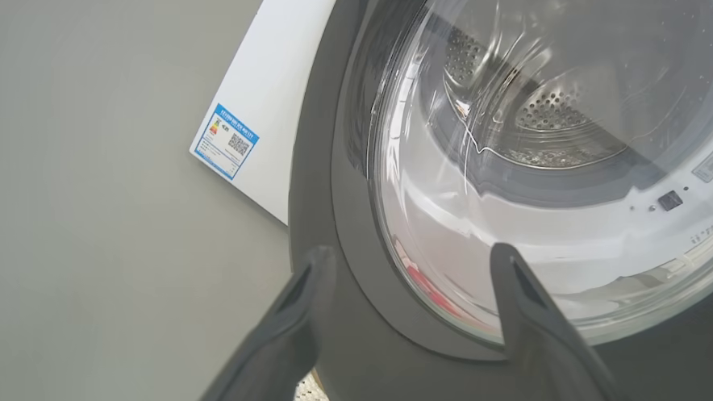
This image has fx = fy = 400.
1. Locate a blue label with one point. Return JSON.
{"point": [224, 142]}
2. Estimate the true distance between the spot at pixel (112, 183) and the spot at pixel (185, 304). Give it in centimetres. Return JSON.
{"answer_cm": 19.4}
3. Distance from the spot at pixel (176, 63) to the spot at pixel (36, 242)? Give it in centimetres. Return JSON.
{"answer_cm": 38.5}
